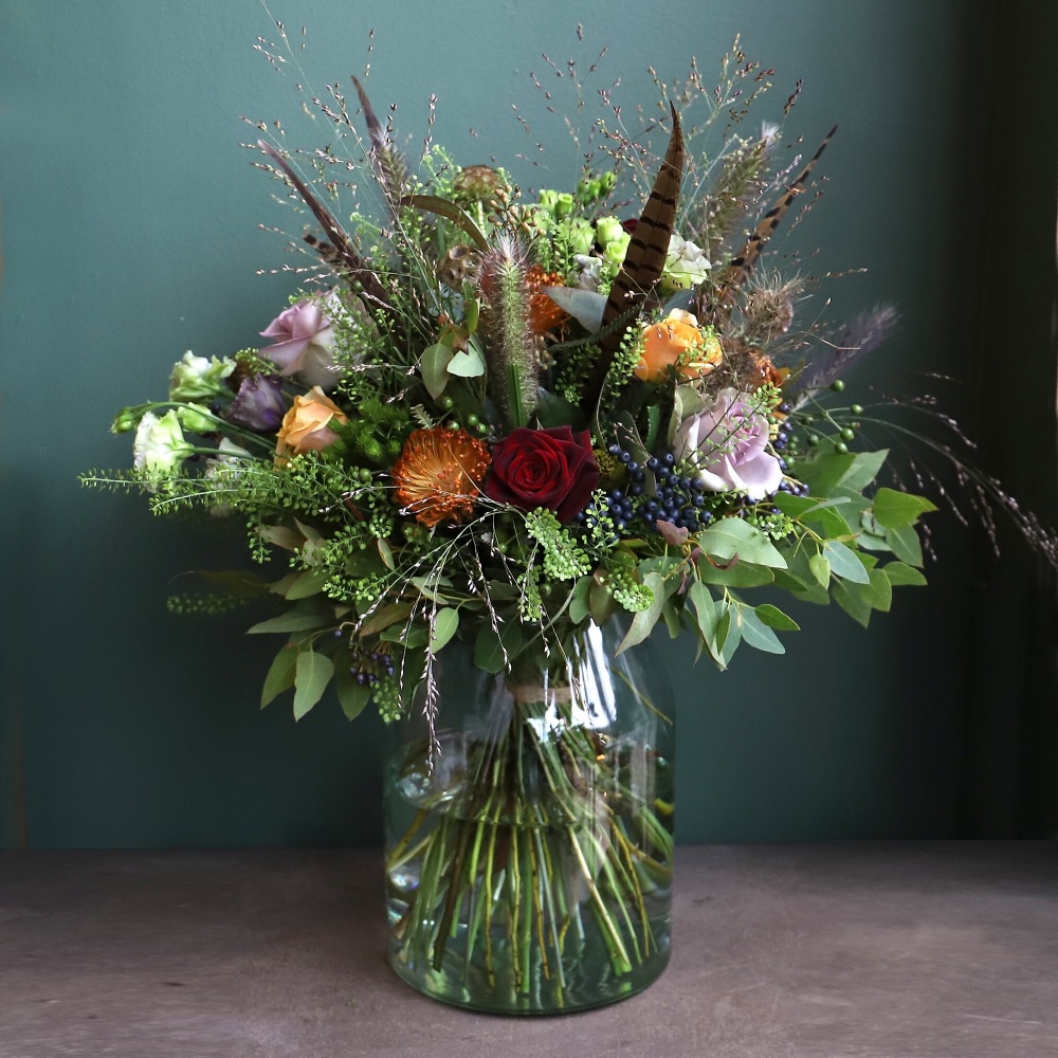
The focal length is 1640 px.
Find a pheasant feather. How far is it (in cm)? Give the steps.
Position in the image: (642, 255)
Edges: (589, 405), (678, 115)
Apparent size = sqrt((678 - 589)^2 + (405 - 115)^2) = 303 px
Actual size: about 19.0 cm
Distance from the camera = focal length * actual size / apparent size = 1640 * 19.0 / 303 = 102.8 cm
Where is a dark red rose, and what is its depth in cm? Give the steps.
Position in the image: (544, 471)
Edges: (492, 469), (598, 472)
Apparent size = sqrt((598 - 492)^2 + (472 - 469)^2) = 106 px
Actual size: about 6.6 cm
Distance from the camera = focal length * actual size / apparent size = 1640 * 6.6 / 106 = 102.1 cm
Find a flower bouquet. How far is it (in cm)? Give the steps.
Position in the image: (536, 509)
Edges: (492, 1005), (603, 124)
Apparent size = sqrt((603 - 492)^2 + (1005 - 124)^2) = 888 px
Actual size: about 60.1 cm
Distance from the camera = focal length * actual size / apparent size = 1640 * 60.1 / 888 = 111.0 cm
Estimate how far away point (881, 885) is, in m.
1.336
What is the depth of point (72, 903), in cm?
129.8
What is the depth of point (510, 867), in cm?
112.1
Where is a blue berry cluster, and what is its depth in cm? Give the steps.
Position in the image: (664, 499)
Edges: (612, 489), (712, 512)
Apparent size = sqrt((712 - 612)^2 + (512 - 489)^2) = 103 px
Actual size: about 6.7 cm
Distance from the camera = focal length * actual size / apparent size = 1640 * 6.7 / 103 = 106.7 cm
